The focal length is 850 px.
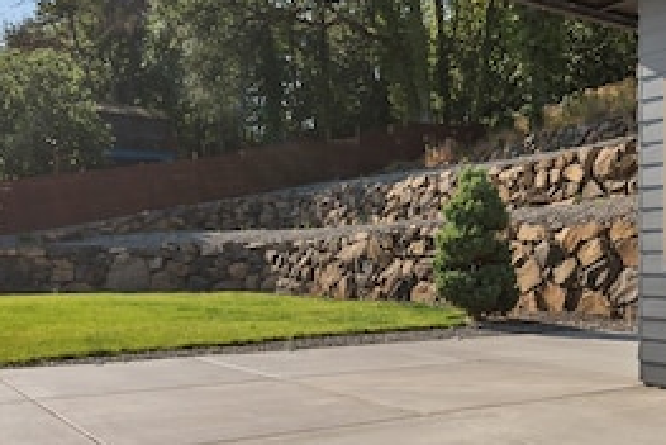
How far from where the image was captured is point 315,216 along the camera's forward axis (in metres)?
19.9

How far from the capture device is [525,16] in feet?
59.5

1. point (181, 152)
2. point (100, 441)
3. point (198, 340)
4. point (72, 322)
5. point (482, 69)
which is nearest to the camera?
point (100, 441)

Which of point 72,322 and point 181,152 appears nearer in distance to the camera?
point 72,322

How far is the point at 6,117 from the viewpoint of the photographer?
24762 millimetres

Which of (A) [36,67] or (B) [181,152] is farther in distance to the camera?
(B) [181,152]

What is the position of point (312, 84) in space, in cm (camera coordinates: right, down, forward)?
(-58, -446, 2755)

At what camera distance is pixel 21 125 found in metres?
24.4

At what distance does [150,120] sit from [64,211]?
38.6ft

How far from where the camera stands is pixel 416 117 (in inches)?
966

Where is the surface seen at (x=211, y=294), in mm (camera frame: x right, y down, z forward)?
(-2230, 1340, 16430)

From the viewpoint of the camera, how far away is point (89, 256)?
1888cm

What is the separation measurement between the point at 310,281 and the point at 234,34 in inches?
424

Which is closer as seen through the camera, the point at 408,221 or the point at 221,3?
the point at 408,221

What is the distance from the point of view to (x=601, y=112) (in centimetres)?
1527

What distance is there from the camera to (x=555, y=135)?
15775 millimetres

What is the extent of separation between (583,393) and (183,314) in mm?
7149

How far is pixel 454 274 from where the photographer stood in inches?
429

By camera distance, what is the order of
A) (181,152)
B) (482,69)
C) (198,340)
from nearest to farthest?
(198,340)
(482,69)
(181,152)

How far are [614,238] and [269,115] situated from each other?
18409mm

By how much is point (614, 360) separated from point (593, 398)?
1.88 meters

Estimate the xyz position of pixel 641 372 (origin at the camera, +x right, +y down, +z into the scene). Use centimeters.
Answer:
(240, 116, 643)

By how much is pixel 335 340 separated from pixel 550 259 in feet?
11.7
